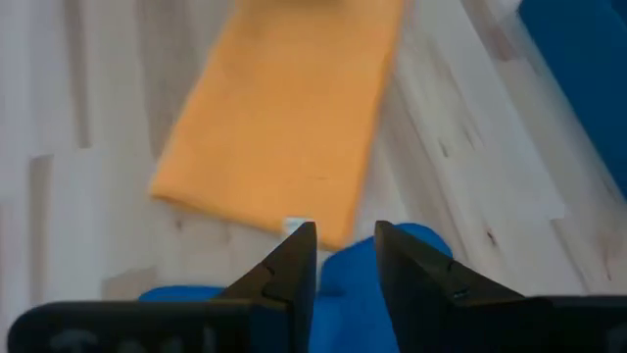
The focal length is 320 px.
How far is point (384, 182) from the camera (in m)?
0.238
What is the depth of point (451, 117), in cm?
26.1
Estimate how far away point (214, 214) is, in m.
0.217
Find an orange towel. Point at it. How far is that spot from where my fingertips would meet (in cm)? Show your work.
Where the fingertips would meet: at (343, 231), depth ≈ 10.9 cm
Orange towel: at (265, 158), depth ≈ 23.1 cm
Ahead = object depth − fingertip depth = 23.1 − 10.9 = 12.2 cm
Right of the fingertips ≈ -4.5 cm
Down from the fingertips ≈ -3.2 cm
Straight-line distance = √(ahead² + right² + down²) = √(12.2² + (-4.5)² + (-3.2)²) = 13.4 cm
